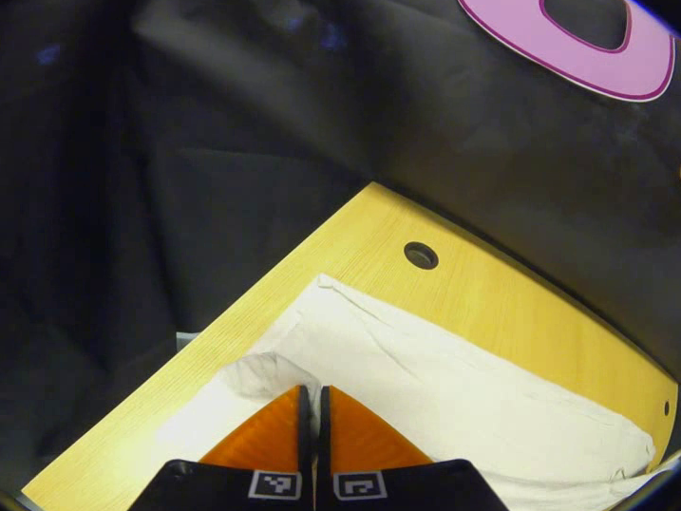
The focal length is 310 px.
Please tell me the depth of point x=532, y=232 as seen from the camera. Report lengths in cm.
41.6 cm.
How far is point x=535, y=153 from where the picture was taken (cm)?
33.1 cm.
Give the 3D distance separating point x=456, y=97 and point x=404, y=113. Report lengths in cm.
8.1 cm.
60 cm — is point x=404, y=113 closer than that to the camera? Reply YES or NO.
YES.
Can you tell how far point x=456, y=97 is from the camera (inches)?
12.9 in.
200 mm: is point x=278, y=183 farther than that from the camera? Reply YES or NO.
YES.
